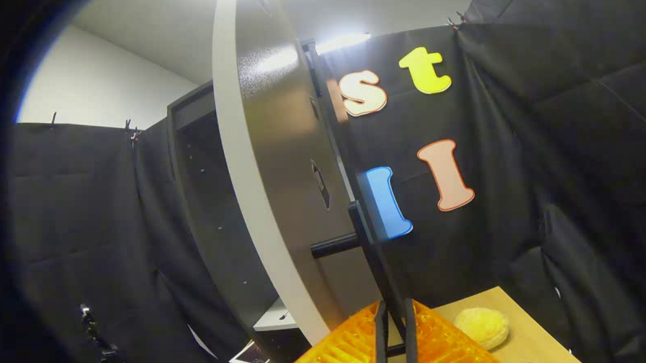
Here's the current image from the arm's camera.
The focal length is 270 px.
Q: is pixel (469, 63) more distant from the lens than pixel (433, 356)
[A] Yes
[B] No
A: [A] Yes
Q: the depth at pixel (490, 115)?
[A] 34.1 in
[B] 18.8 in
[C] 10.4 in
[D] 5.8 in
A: [A] 34.1 in
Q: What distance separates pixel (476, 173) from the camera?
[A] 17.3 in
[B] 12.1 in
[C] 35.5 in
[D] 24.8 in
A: [C] 35.5 in
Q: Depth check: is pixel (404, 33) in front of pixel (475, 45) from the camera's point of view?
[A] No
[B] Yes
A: [A] No
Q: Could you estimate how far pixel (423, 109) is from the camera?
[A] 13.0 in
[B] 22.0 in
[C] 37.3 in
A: [C] 37.3 in
